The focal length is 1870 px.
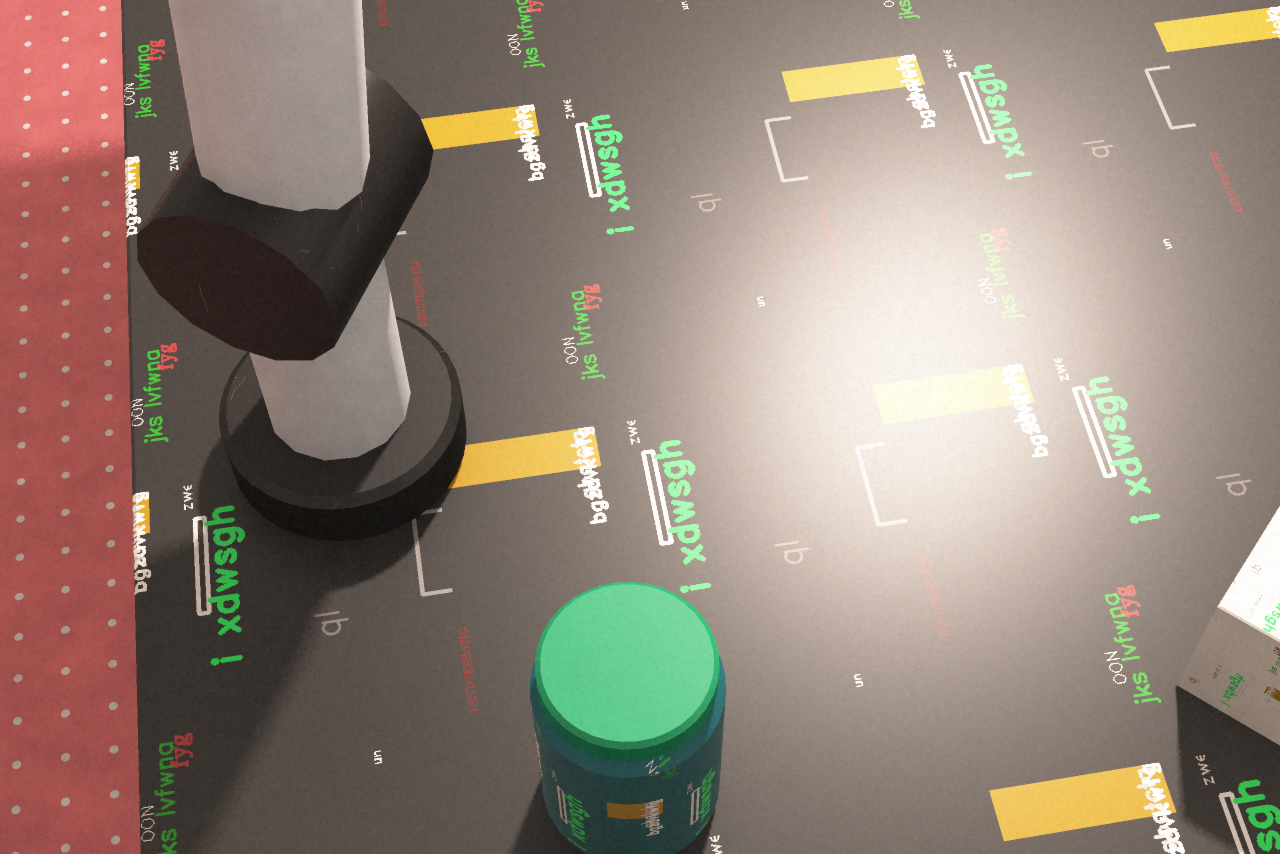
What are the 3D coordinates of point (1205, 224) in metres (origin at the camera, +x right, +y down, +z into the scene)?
(0.276, -0.099, 0.911)

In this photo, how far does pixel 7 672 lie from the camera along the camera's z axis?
177.0cm

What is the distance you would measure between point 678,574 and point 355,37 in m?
0.292

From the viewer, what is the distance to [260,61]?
594 mm

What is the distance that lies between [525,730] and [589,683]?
122 mm

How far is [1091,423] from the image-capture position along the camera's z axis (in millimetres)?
848

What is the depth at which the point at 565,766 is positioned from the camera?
0.669 m

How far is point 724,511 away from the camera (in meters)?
0.824

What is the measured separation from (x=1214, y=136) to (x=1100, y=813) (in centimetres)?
37.5

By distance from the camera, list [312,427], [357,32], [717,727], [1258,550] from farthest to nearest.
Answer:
[312,427] > [1258,550] > [717,727] > [357,32]

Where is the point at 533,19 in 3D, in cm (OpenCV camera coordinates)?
(-5.7, -21.7, 99.2)

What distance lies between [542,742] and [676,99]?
40.4cm

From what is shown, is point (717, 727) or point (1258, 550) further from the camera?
point (1258, 550)

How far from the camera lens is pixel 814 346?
34.38 inches

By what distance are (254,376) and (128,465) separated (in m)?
1.130

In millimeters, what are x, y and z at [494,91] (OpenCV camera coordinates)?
(-75, -173, 964)

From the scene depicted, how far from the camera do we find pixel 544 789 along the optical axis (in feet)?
2.383

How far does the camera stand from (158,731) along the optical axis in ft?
2.523

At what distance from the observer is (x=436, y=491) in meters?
0.819

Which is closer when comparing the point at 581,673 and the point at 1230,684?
the point at 581,673

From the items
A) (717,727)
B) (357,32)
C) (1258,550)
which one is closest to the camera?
(357,32)

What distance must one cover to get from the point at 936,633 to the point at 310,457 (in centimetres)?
27.7

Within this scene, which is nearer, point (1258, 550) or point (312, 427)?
point (1258, 550)
